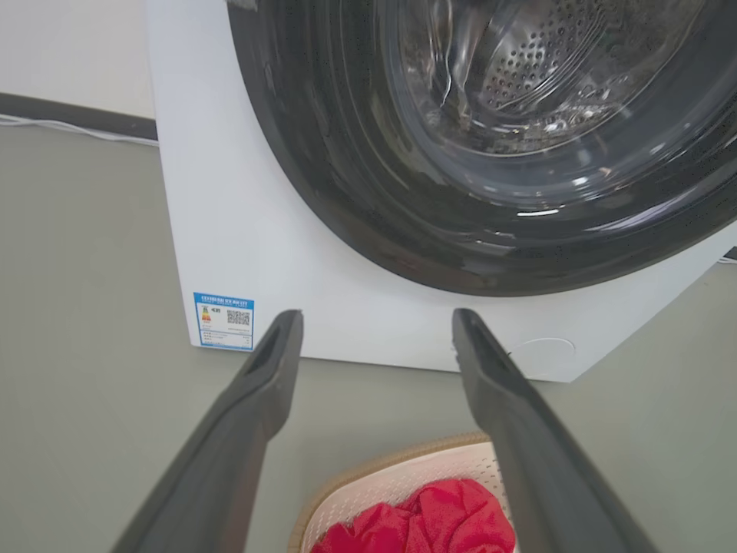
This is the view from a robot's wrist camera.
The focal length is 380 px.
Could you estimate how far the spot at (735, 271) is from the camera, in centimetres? approx. 115.1 centimetres
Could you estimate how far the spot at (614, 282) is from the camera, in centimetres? approx. 45.7 centimetres
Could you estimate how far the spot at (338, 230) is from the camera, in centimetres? approx. 34.5 centimetres
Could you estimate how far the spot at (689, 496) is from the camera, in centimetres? approx. 53.6 centimetres
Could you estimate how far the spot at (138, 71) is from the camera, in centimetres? approx. 79.4 centimetres
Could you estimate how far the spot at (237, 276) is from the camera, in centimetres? approx. 42.1 centimetres
